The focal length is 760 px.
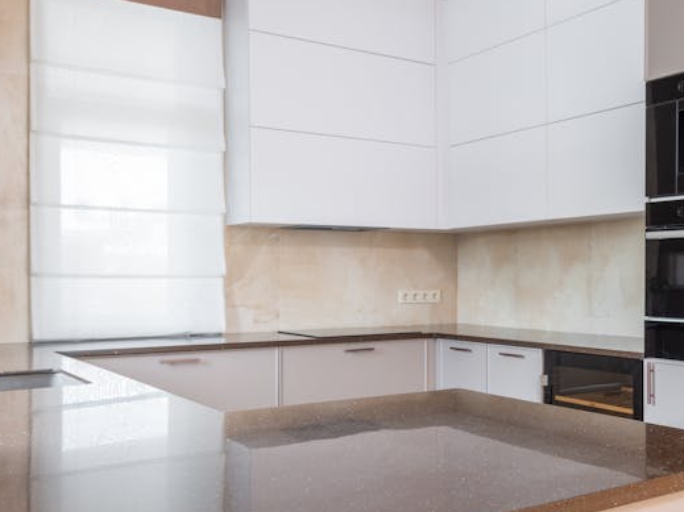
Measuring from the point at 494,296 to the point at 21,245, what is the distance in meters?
2.51

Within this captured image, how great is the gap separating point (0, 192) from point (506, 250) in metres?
2.61

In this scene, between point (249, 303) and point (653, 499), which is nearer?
point (653, 499)

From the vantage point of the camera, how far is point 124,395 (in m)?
1.81

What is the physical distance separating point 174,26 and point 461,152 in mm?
1591

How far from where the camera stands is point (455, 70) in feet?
13.9

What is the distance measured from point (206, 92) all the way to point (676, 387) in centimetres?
266

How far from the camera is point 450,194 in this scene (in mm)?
4280

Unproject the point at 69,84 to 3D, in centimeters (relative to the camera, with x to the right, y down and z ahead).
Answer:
(-122, -77, 368)

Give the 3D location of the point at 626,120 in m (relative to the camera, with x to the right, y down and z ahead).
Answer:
(1.22, -0.58, 3.14)

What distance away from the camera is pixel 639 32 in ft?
10.1

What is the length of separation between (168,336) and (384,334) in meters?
1.06

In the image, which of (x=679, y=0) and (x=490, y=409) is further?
(x=679, y=0)

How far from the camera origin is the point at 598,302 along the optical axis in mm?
3733

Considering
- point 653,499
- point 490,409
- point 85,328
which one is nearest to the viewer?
point 653,499

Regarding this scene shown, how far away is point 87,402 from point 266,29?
2.56 m

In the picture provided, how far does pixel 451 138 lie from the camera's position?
4272 mm

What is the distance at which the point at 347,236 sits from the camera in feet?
14.5

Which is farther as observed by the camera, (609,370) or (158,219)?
(158,219)

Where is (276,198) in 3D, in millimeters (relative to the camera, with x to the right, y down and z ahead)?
(-314, -282, 3831)

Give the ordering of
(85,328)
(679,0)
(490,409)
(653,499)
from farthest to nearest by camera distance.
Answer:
(85,328) → (679,0) → (490,409) → (653,499)

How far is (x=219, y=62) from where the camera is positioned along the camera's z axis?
13.2 feet

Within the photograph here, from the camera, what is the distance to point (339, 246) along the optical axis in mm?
4411
